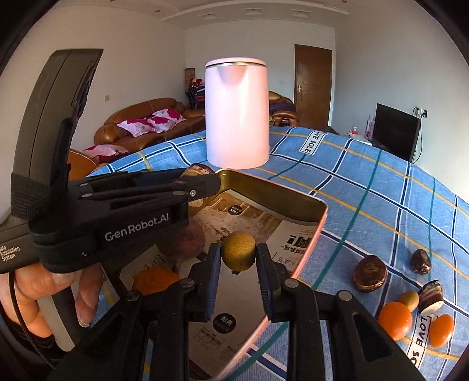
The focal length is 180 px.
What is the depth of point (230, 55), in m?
3.094
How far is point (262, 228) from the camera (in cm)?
21.4
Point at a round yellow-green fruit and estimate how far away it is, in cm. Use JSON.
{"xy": [238, 254], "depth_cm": 10.9}
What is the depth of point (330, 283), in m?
0.146
